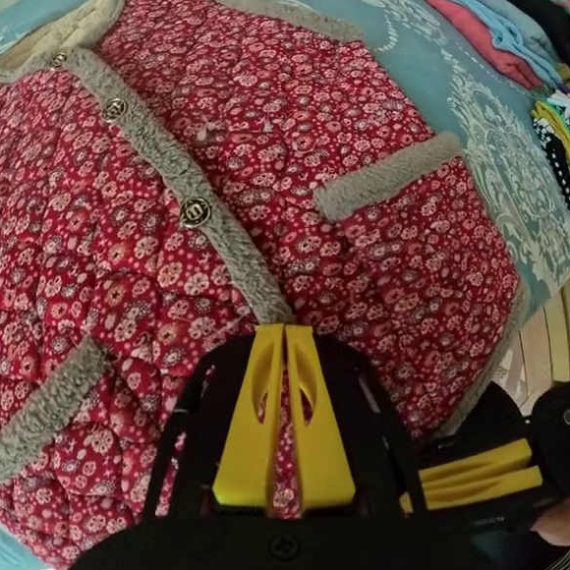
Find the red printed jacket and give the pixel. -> (202, 183)
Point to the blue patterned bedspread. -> (487, 153)
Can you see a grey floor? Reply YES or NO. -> NO
